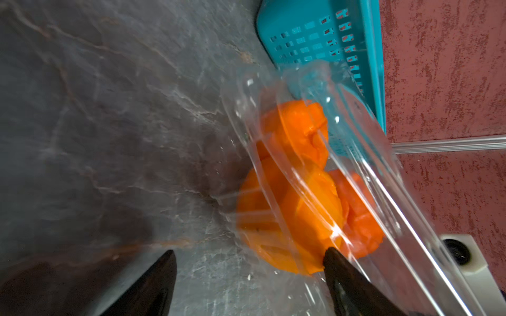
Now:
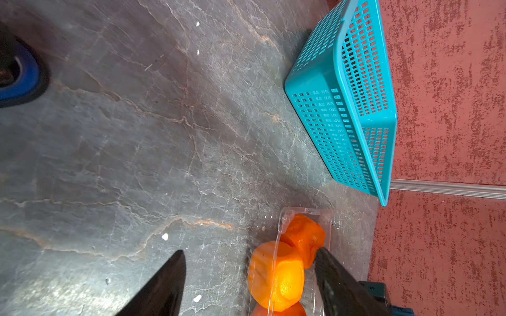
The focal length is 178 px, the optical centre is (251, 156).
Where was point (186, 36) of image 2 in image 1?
out of view
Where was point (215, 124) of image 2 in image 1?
[123, 42]
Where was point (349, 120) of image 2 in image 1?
[357, 47]
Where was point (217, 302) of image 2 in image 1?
out of view
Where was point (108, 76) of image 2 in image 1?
out of view
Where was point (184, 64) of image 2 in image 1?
out of view
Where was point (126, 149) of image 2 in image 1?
out of view
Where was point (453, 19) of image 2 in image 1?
out of view
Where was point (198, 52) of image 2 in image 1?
out of view
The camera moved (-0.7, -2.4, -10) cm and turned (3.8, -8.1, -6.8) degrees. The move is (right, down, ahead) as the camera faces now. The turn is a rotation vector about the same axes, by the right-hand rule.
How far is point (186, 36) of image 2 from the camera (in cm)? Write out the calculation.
In image 1: out of view, so can't triangulate
Depth ≈ 18.6 cm
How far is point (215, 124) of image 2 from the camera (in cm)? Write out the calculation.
In image 1: (123, 42)
Lens distortion: small, but non-square pixels can throw off triangulation
Depth ≈ 21.1 cm
